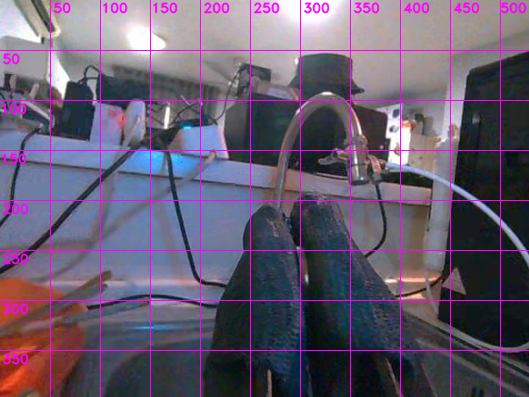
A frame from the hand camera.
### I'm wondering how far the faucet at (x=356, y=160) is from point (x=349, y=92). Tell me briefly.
It's about 0.417 metres.

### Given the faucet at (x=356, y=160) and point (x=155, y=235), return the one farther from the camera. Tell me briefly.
The more distant is point (x=155, y=235).

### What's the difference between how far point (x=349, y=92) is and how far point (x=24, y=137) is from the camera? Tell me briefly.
It's 0.319 metres farther away.

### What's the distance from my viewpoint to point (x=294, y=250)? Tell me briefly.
It's 0.079 metres away.

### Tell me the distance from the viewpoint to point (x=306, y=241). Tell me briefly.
That's 0.081 metres.

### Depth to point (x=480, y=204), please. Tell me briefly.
About 0.398 metres from the camera.

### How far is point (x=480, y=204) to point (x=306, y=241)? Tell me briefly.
Roughly 0.399 metres in a straight line.

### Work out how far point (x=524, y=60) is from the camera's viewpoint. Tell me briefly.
Roughly 0.472 metres.

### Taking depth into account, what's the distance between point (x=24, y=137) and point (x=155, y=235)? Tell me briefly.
Somewhere around 0.208 metres.

